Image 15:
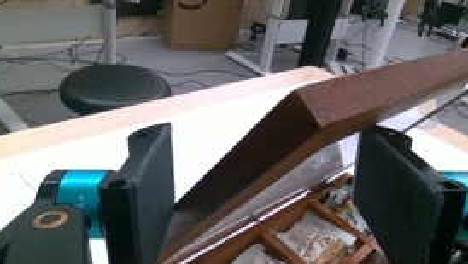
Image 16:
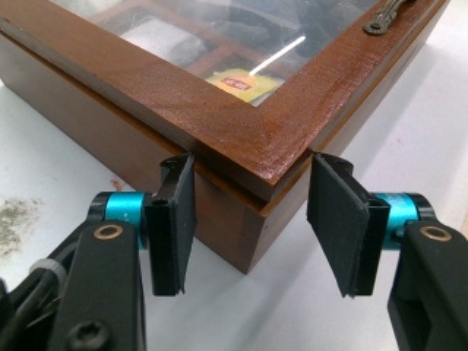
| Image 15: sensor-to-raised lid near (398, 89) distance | 8.8 centimeters |
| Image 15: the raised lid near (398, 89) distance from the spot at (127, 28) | 288.3 centimeters |
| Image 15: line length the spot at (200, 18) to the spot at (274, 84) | 209.9 centimeters |
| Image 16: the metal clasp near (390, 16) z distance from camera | 14.5 centimeters |
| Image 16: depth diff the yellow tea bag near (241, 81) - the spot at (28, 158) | -3.7 centimeters |
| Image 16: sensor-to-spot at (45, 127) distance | 17.8 centimeters |
